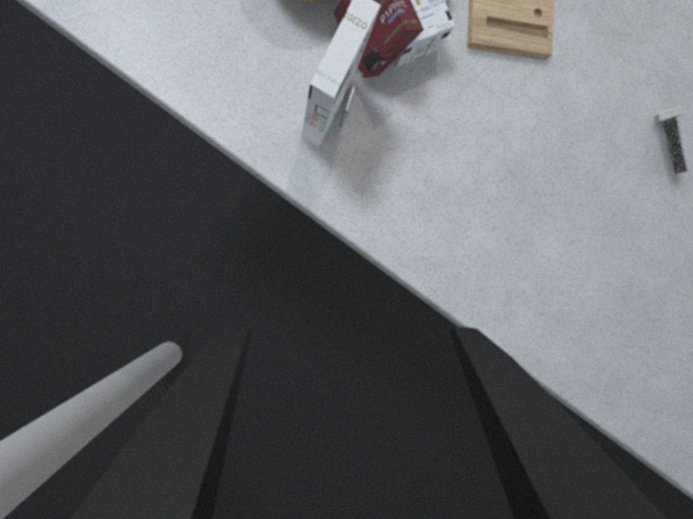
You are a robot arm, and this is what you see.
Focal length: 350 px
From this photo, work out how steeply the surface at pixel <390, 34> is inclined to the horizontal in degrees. 63°
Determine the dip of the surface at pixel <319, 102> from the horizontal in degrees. 90°
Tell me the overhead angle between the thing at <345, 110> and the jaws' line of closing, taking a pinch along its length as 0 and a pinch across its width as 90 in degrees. 72°
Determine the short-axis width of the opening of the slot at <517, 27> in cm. 1.5 cm
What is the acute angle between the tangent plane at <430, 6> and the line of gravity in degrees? 90°
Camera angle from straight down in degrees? 11°
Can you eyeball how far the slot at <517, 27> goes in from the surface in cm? 0.9 cm
